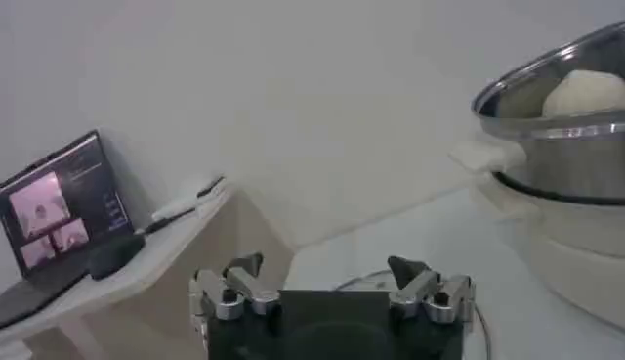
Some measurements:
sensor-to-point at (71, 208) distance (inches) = 31
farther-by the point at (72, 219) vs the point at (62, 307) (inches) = 12
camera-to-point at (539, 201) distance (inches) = 11
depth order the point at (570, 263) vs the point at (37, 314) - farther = point at (37, 314)
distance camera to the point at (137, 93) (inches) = 28
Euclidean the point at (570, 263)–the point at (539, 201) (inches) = 3
